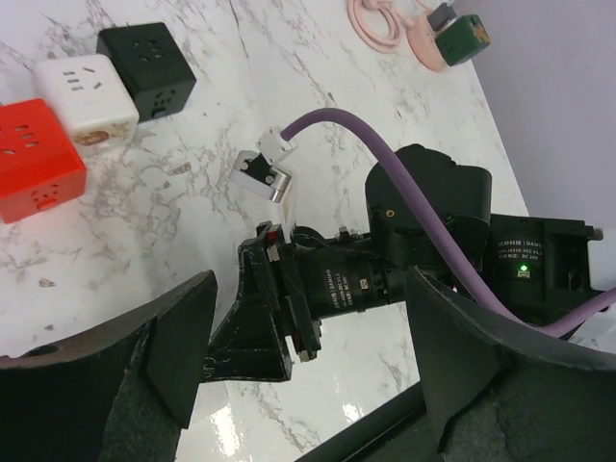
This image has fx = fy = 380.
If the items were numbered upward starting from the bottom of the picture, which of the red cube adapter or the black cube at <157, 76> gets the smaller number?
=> the red cube adapter
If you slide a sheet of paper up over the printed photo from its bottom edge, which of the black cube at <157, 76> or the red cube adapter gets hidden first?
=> the red cube adapter
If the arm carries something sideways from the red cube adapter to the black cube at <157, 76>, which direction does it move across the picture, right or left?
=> right
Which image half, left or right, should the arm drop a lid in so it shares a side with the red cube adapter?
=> left
